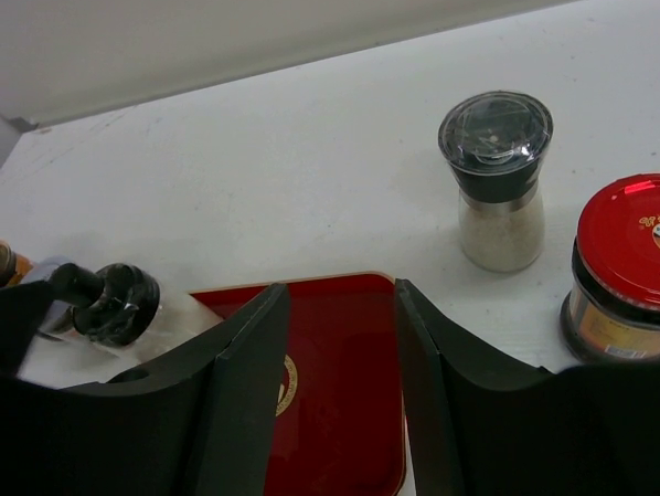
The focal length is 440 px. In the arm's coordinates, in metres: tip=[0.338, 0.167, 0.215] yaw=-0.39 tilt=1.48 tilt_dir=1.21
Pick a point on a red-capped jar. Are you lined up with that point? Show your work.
Red-capped jar: pixel (638, 259)
Going straight down, the gripper lands at: (440, 412)
Offset right in the picture ≈ 0.110 m
Offset up in the picture ≈ 0.022 m
Picture right, in the arm's axes = (cos(yaw), sin(yaw)) = (cos(-0.39), sin(-0.39)) = (0.925, -0.380)
Picture up, in the arm's axes = (-sin(yaw), cos(yaw)) = (0.380, 0.925)
Move = offset right * picture right + offset up * picture up = 0.110 * (0.925, -0.380) + 0.022 * (0.380, 0.925) = (0.110, -0.021) m
New position = tip + move = (0.338, 0.167) + (0.110, -0.021) = (0.448, 0.146) m
Distance to move = sqrt(0.110^2 + (-0.021)^2) = 0.112 m
Lined up (within 0.02 m)? 0.112 >= 0.02, so no
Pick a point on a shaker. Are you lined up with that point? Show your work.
Shaker: pixel (493, 137)
Going straight down, the gripper lands at: (440, 412)
Offset right in the picture ≈ 0.067 m
Offset up in the picture ≈ 0.110 m
Picture right, in the arm's axes = (cos(yaw), sin(yaw)) = (cos(-0.39), sin(-0.39)) = (0.925, -0.380)
Picture up, in the arm's axes = (-sin(yaw), cos(yaw)) = (0.380, 0.925)
Move = offset right * picture right + offset up * picture up = 0.067 * (0.925, -0.380) + 0.110 * (0.380, 0.925) = (0.104, 0.076) m
New position = tip + move = (0.338, 0.167) + (0.104, 0.076) = (0.442, 0.243) m
Distance to move = sqrt(0.104^2 + 0.076^2) = 0.129 m
Lined up (within 0.02 m)? 0.129 >= 0.02, so no
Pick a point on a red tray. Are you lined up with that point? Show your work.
Red tray: pixel (339, 426)
Going straight down, the gripper lands at: (440, 412)
Offset right in the picture ≈ -0.075 m
Offset up in the picture ≈ -0.005 m
Picture right, in the arm's axes = (cos(yaw), sin(yaw)) = (cos(-0.39), sin(-0.39)) = (0.925, -0.380)
Picture up, in the arm's axes = (-sin(yaw), cos(yaw)) = (0.380, 0.925)
Move = offset right * picture right + offset up * picture up = -0.075 * (0.925, -0.380) + (-0.005) * (0.380, 0.925) = (-0.071, 0.024) m
New position = tip + move = (0.338, 0.167) + (-0.071, 0.024) = (0.267, 0.191) m
Distance to move = sqrt((-0.071)^2 + 0.024^2) = 0.075 m
Lined up (within 0.02 m)? 0.075 >= 0.02, so no
